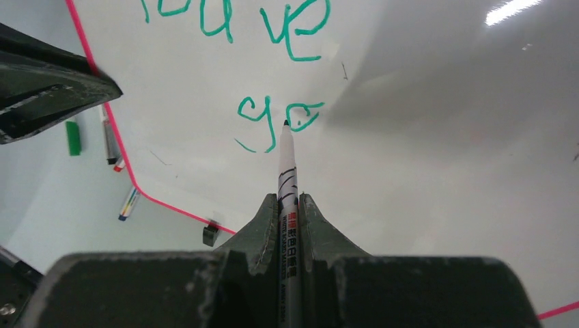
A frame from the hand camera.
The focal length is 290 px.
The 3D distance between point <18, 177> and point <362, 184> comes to 43.0 centimeters.
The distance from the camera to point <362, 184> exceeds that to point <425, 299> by 18.7 centimeters.
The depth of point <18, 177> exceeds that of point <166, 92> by 15.6 centimeters.
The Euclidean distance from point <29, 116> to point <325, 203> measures 23.3 centimeters.
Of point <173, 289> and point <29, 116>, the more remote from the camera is point <29, 116>.
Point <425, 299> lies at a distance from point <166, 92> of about 22.3 centimeters.
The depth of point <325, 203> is 24.6 centimeters.
